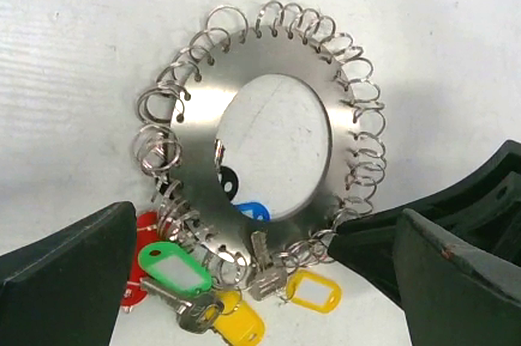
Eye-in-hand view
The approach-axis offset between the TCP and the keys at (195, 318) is 1.4 cm.
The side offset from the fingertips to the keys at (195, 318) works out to 4.0 cm to the left.
